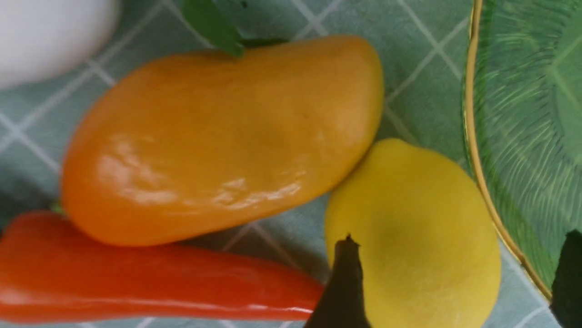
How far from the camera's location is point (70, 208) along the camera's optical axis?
0.14 meters

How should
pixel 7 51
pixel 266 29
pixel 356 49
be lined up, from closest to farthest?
pixel 7 51 → pixel 356 49 → pixel 266 29

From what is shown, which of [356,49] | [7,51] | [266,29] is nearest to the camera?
[7,51]

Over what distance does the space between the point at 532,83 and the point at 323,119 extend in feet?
0.45

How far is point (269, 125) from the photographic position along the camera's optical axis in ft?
0.46

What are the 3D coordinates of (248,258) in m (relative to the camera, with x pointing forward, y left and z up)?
(0.176, 0.022, -0.037)

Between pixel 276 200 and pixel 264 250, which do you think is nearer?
pixel 276 200

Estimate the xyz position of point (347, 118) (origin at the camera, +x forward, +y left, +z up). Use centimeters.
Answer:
(15.0, -1.7, 1.9)

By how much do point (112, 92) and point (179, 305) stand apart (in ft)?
0.27

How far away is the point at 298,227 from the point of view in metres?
0.20

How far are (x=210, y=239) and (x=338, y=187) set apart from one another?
69mm

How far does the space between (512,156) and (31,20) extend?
212 mm

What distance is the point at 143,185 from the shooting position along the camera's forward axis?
0.13 metres

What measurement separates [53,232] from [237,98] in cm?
8.2

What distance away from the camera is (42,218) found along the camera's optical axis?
0.15 meters

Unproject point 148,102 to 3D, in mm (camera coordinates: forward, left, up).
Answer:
(134, 49, 23)

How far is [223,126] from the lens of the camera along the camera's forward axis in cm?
13.7

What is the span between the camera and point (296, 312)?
0.18 m

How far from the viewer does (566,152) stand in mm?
222

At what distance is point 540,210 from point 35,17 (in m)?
0.23

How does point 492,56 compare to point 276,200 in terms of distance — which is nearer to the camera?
point 276,200

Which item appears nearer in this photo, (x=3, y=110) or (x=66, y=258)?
(x=66, y=258)

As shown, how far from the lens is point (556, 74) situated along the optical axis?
21.9cm
